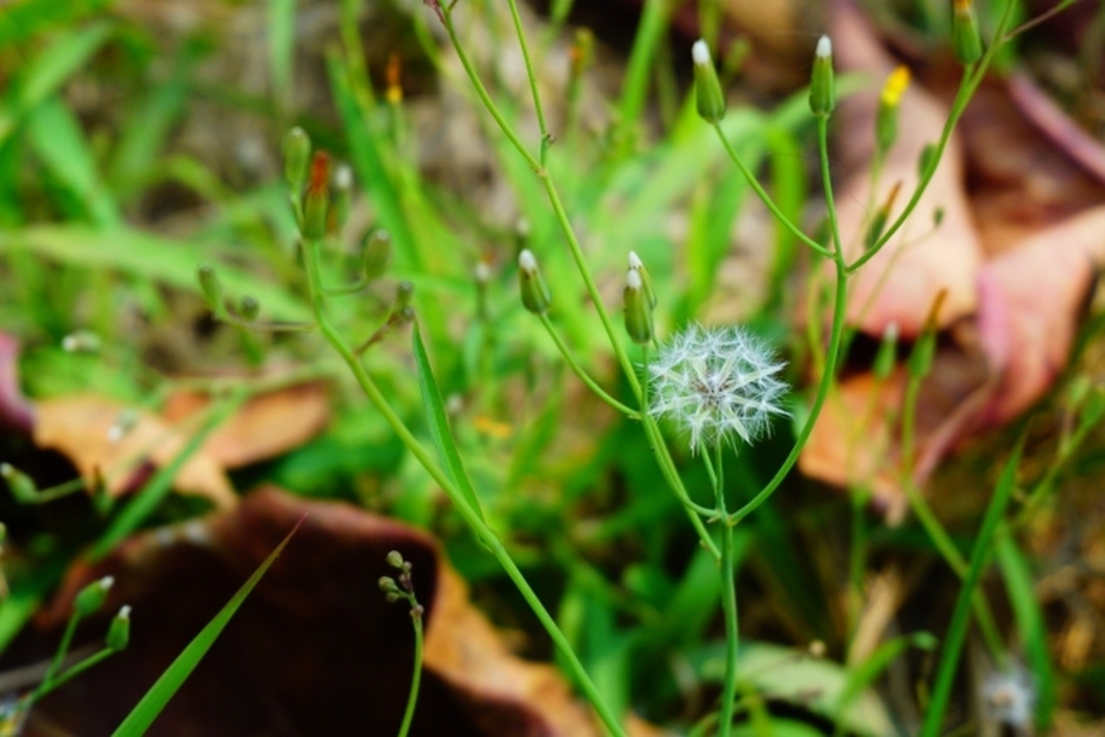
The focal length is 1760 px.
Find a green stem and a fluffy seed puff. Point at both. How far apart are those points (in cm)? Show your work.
Green stem: at (833, 339), depth ~ 17.2 cm
Fluffy seed puff: at (715, 385), depth ~ 18.2 cm
Gap in the image plane ~ 1.2 cm
Depth gap = 18.2 - 17.2 = 1.0 cm
Straight-line distance = sqrt(gap in the image plane**2 + depth gap**2) = sqrt(1.2**2 + 1.0**2) = 1.6 cm
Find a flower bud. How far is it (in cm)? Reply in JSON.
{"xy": [316, 197], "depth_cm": 18.5}
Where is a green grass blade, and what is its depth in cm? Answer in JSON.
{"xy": [441, 425], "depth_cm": 18.4}
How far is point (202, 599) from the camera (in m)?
0.252
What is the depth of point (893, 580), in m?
0.282
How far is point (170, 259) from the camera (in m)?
0.305
